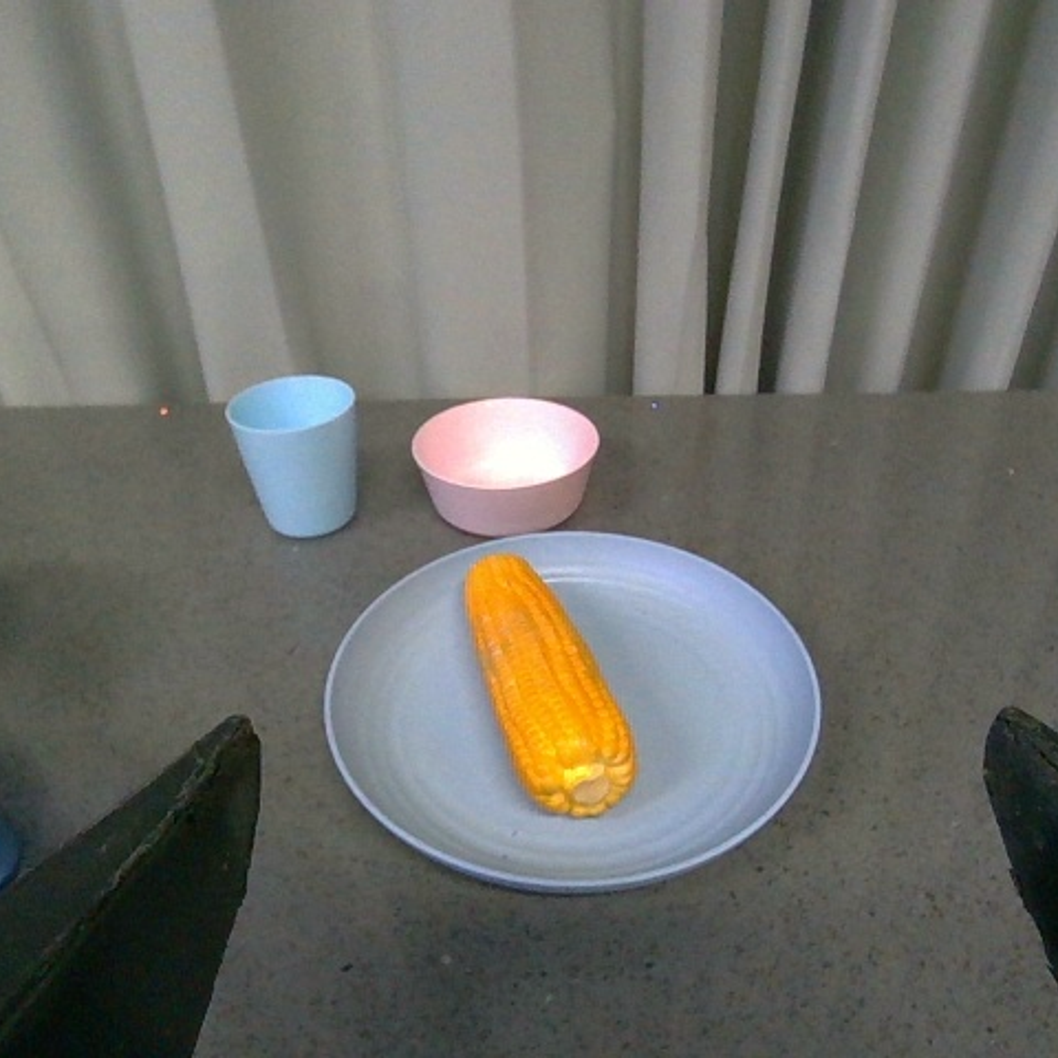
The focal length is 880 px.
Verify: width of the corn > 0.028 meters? yep
